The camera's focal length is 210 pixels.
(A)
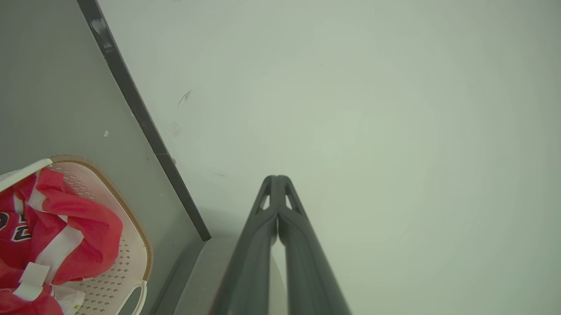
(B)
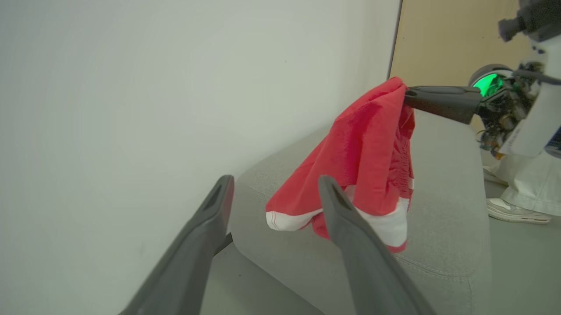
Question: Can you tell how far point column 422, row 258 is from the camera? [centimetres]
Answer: 32.6

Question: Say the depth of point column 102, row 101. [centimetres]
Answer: 38.4

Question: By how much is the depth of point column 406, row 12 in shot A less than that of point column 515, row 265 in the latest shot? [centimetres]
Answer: 22.3

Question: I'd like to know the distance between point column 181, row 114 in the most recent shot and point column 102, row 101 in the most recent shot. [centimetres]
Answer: 15.7

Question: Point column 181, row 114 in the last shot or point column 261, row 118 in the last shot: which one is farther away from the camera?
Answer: point column 261, row 118 in the last shot

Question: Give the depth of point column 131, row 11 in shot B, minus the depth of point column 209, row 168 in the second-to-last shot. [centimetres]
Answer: -32.6

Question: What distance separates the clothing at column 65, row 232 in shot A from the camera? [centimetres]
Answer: 30.9

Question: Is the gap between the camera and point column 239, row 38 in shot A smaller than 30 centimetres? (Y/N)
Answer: N.

